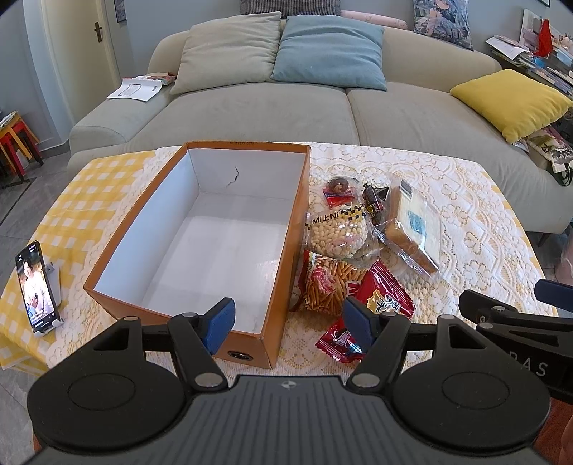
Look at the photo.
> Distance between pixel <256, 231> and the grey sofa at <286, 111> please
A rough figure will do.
0.49 metres
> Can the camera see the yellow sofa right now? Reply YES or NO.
NO
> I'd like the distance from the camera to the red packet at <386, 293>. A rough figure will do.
0.30 metres
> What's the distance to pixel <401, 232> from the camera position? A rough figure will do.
0.34 metres
